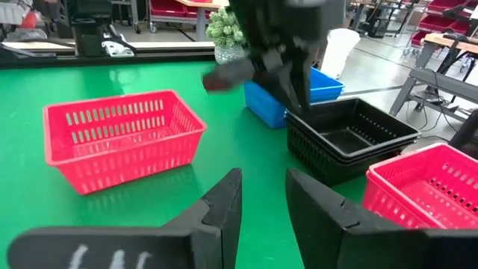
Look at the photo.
Q1. Tell me the gap between the fingertips and the black basket at column 355, row 130.
A1. approx. 13 in

Q2. How far apart are the fingertips and the blue basket at column 266, row 107?
A2. approx. 11 in

Q3. How far do I need to slide sideways to line up with the red basket at column 120, row 138?
A3. left: 7 in

Q4. How far must the end effector move forward until its tips are level with the red basket at column 120, row 138?
A4. approx. 8 in

